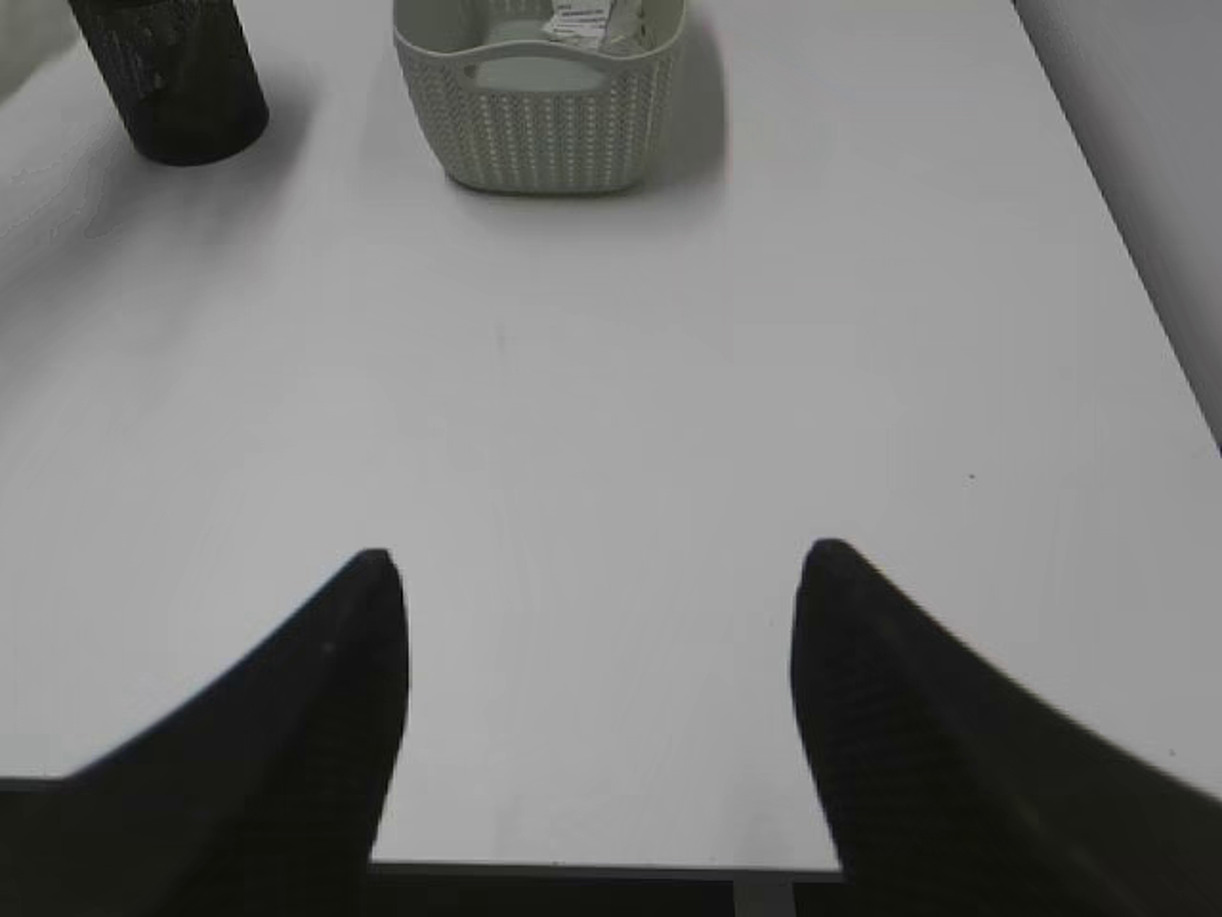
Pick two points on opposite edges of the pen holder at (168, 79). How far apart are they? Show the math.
Physical size ≈ 7.5 cm
Edge pixels: (110, 92), (248, 46)
Apparent size = √((248 - 110)² + (92 - 46)²) = 145 px
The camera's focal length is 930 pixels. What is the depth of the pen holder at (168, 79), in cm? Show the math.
Distance = focal length × physical size / apparent size = 930 × 7.5 / 145 = 48.1 cm
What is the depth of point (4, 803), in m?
0.321
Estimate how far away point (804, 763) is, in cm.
32.4
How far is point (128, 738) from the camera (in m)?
0.329
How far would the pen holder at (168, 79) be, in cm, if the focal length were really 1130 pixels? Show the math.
Distance = focal length × physical size / apparent size = 1130 × 7.5 / 145 = 58.4 cm
